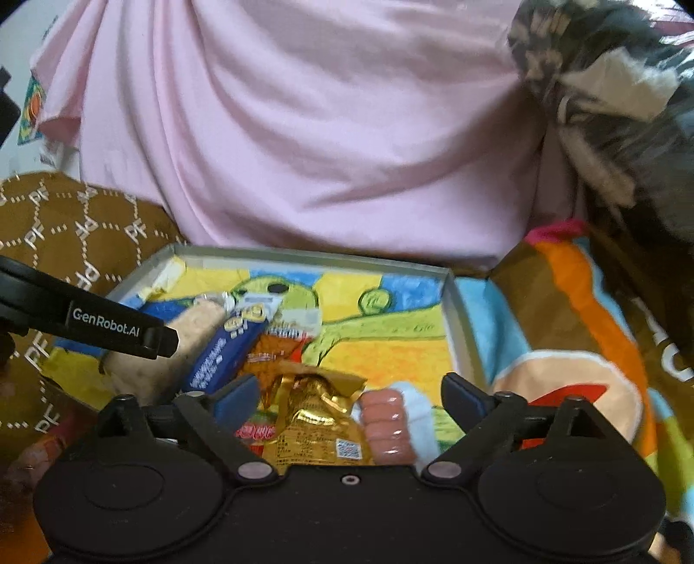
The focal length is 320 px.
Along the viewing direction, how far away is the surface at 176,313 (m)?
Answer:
Estimated at 0.302 m.
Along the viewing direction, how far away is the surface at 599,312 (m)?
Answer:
Estimated at 0.246 m.
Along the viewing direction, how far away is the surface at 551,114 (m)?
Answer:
Estimated at 0.283 m.
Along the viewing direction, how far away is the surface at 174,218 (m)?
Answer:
Estimated at 0.384 m.
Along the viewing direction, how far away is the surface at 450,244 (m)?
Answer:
Estimated at 0.392 m.
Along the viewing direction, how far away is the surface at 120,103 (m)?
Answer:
Estimated at 0.337 m.
